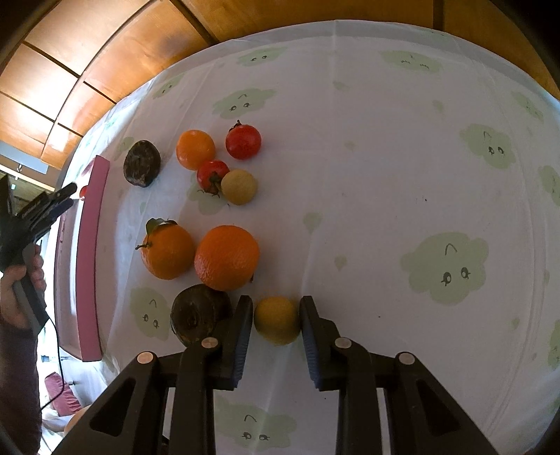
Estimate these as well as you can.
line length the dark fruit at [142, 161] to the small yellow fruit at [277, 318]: 0.197 metres
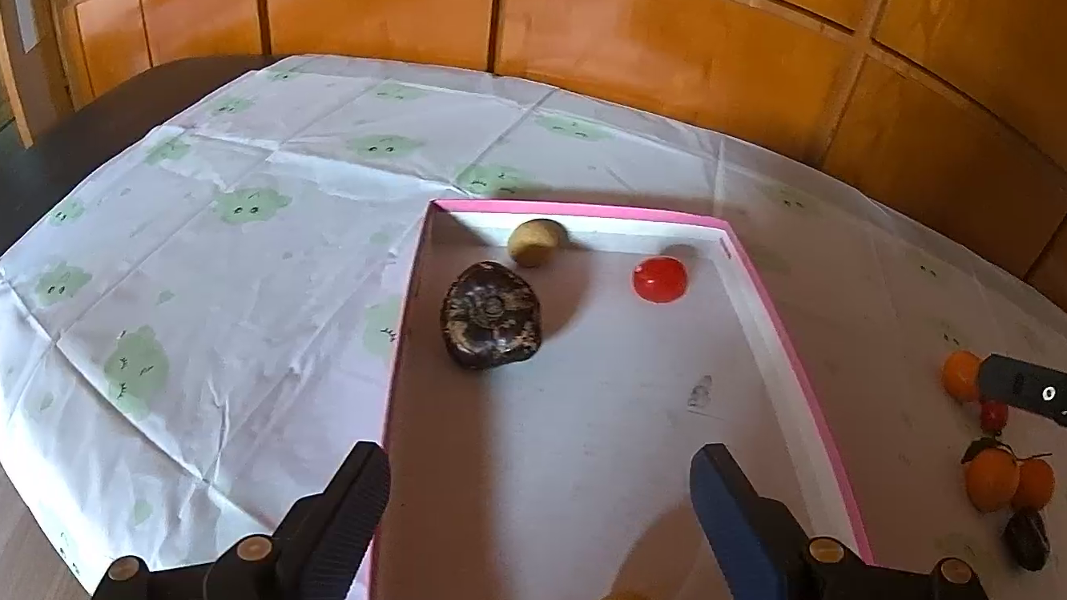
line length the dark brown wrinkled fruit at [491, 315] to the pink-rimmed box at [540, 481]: 0.078 metres
